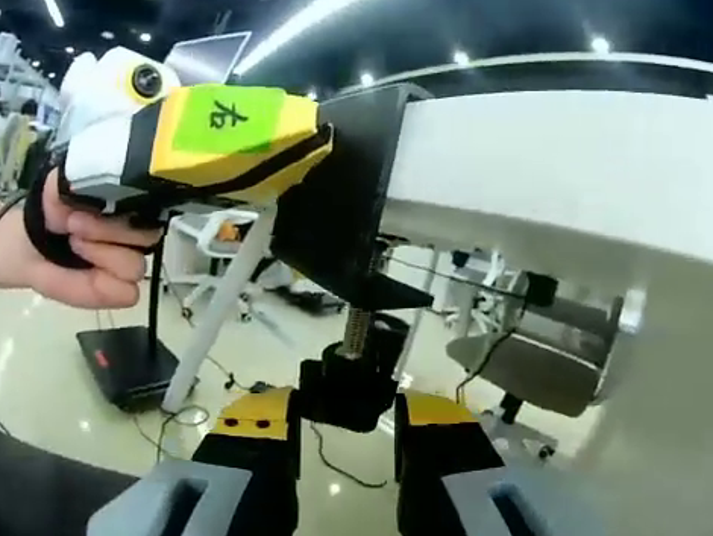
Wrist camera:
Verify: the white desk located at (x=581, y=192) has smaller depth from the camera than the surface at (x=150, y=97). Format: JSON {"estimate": true}
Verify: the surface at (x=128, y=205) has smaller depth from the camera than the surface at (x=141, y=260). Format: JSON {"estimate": true}
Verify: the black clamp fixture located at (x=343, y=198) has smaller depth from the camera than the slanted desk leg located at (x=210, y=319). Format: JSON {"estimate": true}
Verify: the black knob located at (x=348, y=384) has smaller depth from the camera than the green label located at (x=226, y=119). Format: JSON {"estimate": false}
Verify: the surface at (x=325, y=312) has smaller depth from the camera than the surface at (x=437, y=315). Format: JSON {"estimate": true}
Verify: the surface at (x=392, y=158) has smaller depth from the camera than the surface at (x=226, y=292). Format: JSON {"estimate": true}
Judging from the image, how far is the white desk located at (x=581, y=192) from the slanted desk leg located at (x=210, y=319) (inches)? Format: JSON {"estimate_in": 33.0}
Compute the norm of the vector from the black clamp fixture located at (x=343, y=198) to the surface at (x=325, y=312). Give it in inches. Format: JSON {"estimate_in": 87.2}
